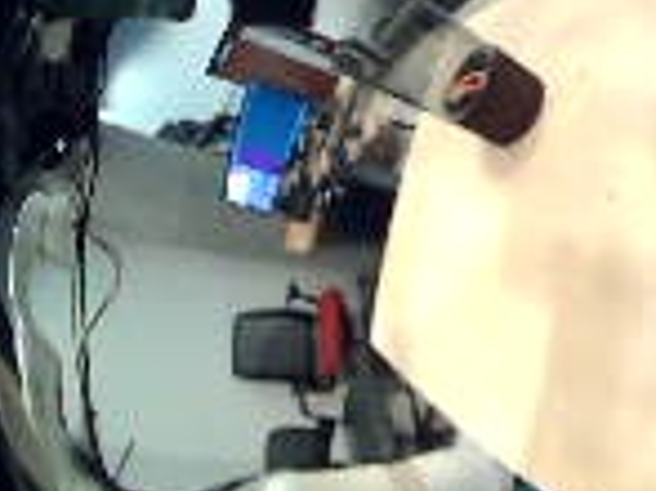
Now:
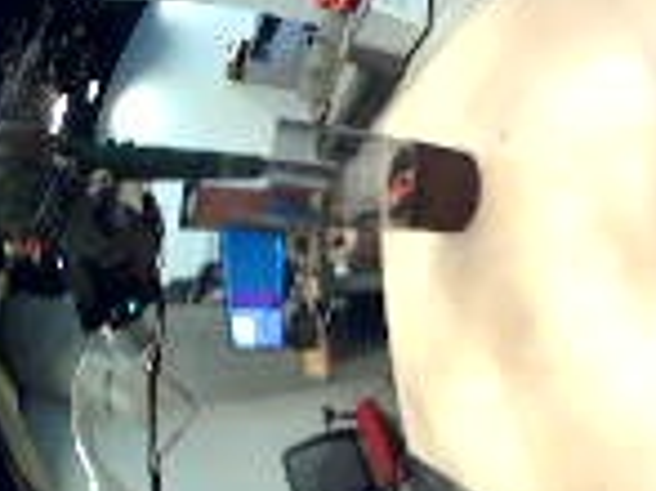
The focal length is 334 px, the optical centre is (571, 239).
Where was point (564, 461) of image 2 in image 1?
[528, 386]
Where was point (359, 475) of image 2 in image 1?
[301, 359]
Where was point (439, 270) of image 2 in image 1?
[475, 175]
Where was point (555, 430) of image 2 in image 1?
[530, 354]
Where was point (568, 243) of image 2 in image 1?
[606, 187]
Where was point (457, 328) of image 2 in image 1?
[465, 236]
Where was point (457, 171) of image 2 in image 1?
[522, 91]
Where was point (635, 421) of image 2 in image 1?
[612, 364]
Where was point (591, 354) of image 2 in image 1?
[592, 292]
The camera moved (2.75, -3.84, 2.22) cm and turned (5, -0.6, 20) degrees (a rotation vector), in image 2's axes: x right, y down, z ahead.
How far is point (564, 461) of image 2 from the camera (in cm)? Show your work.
Match in image 1: (528, 386)
Lens distortion: too large to triangulate
Estimated depth ≈ 32.2 cm
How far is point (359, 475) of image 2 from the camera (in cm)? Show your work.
Match in image 1: (301, 359)
Lens distortion: too large to triangulate
Estimated depth ≈ 146.5 cm
